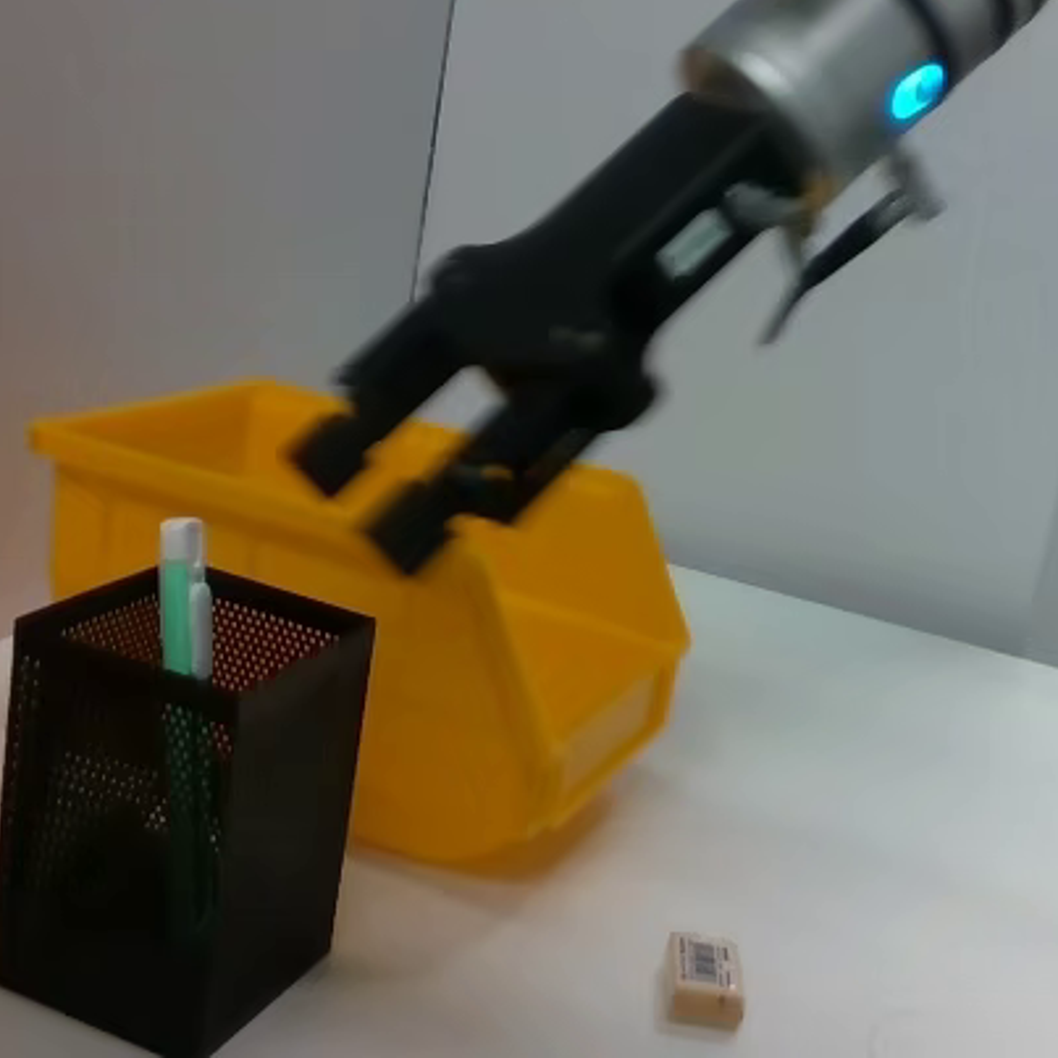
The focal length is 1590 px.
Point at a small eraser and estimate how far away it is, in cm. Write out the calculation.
Pixel: (702, 964)
Edge pixels: (665, 976), (741, 983)
Size in the image = sqrt((741 - 665)^2 + (983 - 976)^2) = 76 px
Physical size ≈ 2.3 cm
Distance = focal length * physical size / size in the image = 1590 * 2.3 / 76 = 48.1 cm
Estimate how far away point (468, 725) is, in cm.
52.6
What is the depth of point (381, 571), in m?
0.524
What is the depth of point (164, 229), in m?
0.719
